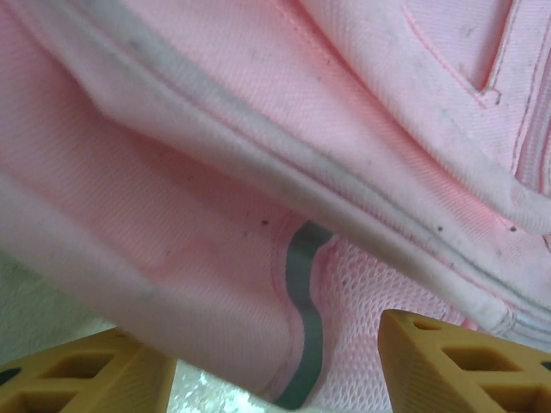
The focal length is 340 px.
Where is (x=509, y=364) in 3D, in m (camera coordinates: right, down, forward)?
(0.046, 0.030, 0.064)

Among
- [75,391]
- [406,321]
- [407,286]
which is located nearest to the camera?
[75,391]

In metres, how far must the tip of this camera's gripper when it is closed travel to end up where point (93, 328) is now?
0.057

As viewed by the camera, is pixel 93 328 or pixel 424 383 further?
pixel 93 328

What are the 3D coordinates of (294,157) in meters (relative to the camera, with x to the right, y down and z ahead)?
(0.005, -0.011, 0.078)

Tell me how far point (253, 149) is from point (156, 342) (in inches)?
1.88

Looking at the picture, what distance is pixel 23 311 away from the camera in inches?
3.62

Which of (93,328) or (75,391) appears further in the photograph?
(93,328)

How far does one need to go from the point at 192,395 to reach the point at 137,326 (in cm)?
6.2

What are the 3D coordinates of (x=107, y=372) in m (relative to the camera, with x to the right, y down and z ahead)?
(-0.032, 0.032, 0.064)

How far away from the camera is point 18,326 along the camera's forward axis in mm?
91

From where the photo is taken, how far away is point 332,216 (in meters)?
0.086

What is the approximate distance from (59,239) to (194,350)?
3.7cm

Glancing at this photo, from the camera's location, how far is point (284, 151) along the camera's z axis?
77mm

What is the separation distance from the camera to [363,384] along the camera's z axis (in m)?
0.101

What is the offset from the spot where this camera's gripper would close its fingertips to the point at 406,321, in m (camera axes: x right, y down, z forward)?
(0.031, -0.007, -0.011)

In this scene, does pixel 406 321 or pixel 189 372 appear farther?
pixel 189 372

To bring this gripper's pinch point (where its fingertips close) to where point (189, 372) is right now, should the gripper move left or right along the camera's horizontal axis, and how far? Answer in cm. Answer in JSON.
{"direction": "left", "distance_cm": 3.1}

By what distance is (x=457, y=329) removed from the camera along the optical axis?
7.7 cm

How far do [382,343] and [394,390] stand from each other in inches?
0.46

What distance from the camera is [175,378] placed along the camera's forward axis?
11.5 cm

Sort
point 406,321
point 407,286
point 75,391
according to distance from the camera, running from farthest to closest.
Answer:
point 407,286, point 406,321, point 75,391

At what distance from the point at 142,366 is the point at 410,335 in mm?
60

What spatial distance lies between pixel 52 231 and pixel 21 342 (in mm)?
48

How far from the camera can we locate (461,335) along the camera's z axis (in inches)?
2.91

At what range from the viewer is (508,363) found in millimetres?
65
